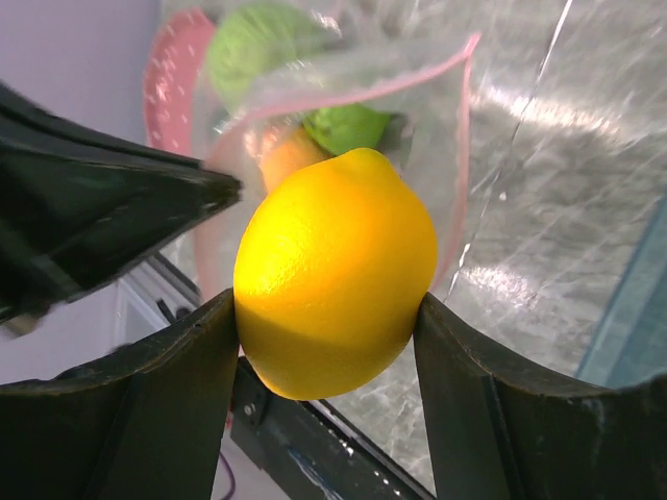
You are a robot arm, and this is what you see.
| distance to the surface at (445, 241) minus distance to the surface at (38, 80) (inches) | -7.4 |
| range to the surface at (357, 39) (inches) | 13.7 |
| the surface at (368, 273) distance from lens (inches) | 4.6 |
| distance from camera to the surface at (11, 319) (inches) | 5.9 |
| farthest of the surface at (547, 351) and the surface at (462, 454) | surface at (547, 351) |
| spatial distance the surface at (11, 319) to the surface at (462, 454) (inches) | 6.4 |
